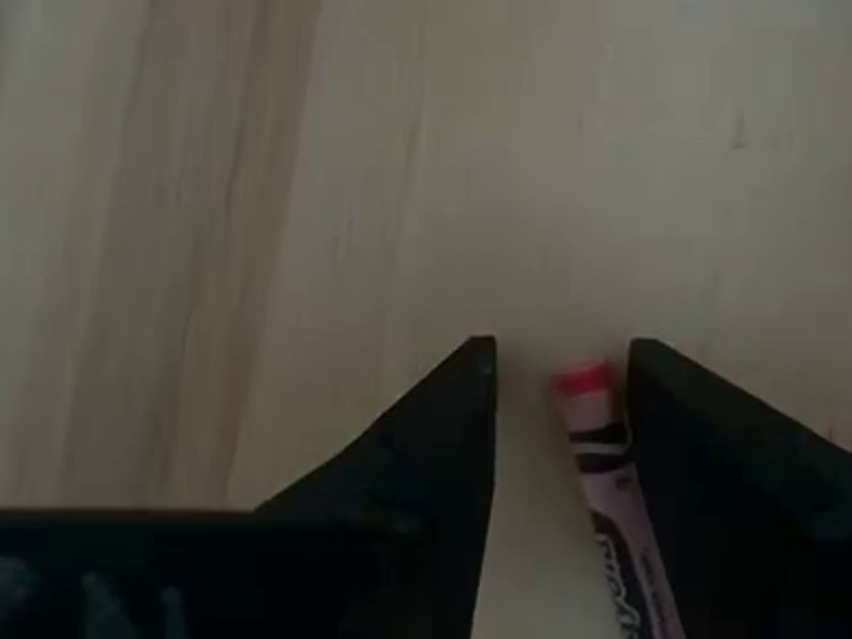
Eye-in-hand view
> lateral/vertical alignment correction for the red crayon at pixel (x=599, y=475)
right 0.004 metres, down 0.012 metres
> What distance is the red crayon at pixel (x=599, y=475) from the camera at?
0.105 metres
